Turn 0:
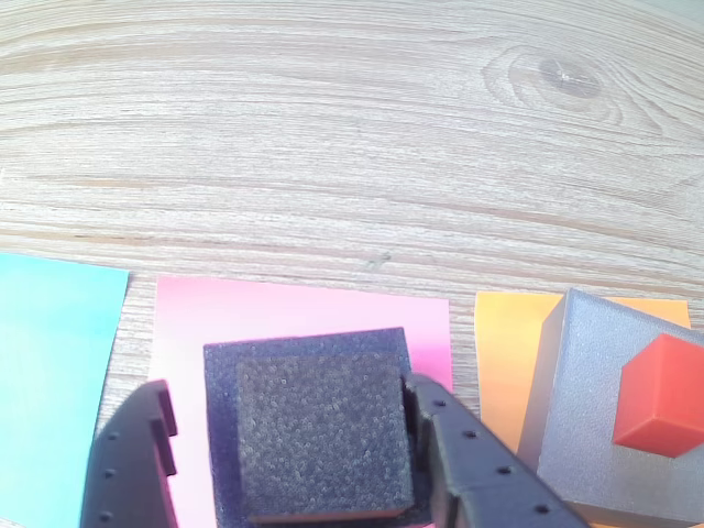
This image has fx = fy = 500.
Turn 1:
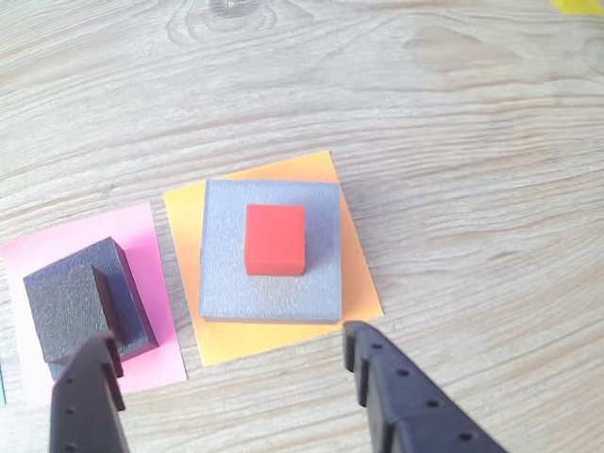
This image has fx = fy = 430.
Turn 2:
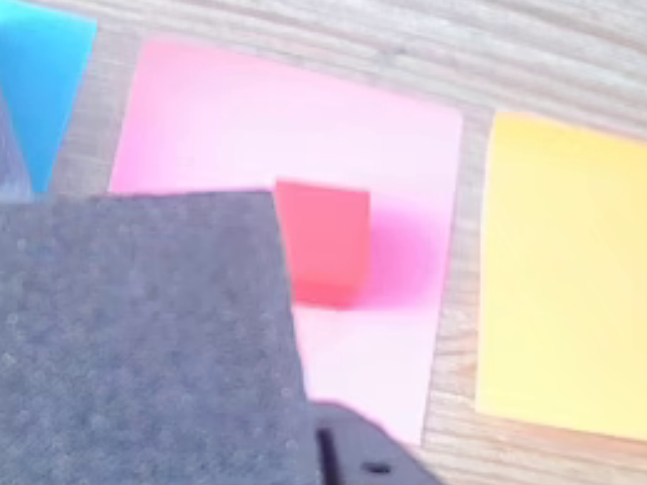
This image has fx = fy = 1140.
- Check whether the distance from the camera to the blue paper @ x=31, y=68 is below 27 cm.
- No
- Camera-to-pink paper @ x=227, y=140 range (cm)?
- Approx. 37.7 cm
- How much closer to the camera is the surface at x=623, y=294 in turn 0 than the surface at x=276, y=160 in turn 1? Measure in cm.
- 8.9 cm
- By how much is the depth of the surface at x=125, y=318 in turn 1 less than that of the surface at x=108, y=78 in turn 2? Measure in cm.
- 12.8 cm
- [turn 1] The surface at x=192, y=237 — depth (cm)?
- Approx. 29.4 cm
